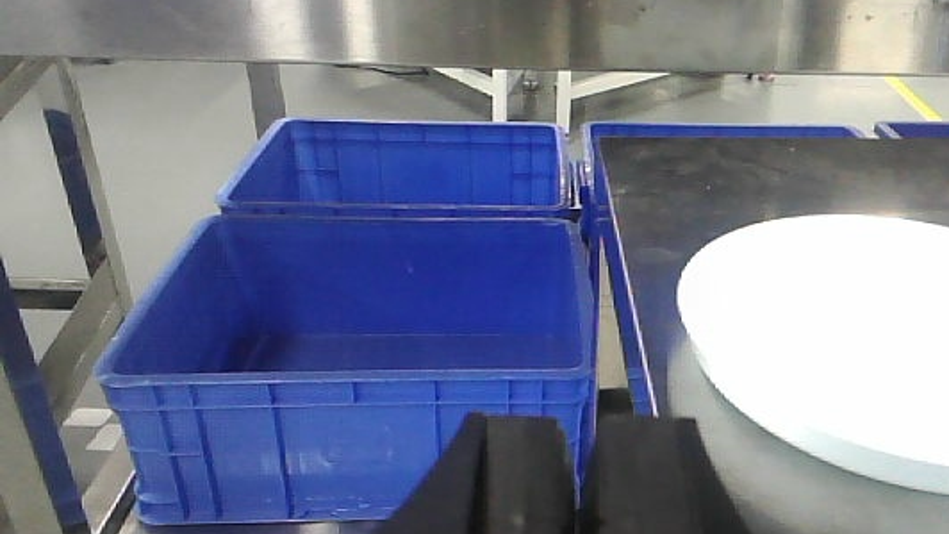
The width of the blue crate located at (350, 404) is 41.7 cm.
